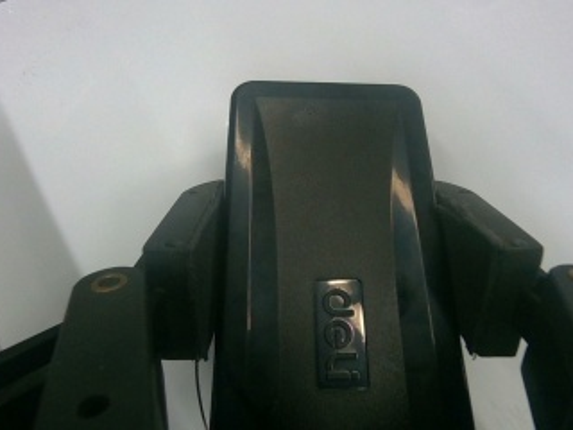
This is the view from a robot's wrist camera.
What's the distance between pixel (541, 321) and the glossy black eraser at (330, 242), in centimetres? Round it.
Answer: approximately 4 cm
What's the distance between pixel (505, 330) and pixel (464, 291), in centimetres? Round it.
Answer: approximately 1 cm
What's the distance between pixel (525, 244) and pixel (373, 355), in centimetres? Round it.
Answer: approximately 4 cm
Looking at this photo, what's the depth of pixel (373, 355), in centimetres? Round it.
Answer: approximately 8 cm
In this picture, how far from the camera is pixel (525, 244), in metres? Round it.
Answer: approximately 0.07 m
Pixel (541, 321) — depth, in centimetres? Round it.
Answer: approximately 7 cm
